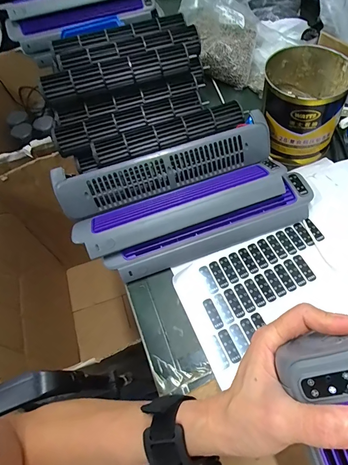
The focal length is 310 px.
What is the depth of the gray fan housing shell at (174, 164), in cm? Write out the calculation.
Endpoints: (56, 198), (269, 135)
Physical span ≈ 31.1 cm
Apparent span = √((269 − 56)² + (198 − 135)²) = 222 px
Depth = focal length × physical span ÷ apparent span = 310 × 31.1 ÷ 222 = 43.4 cm
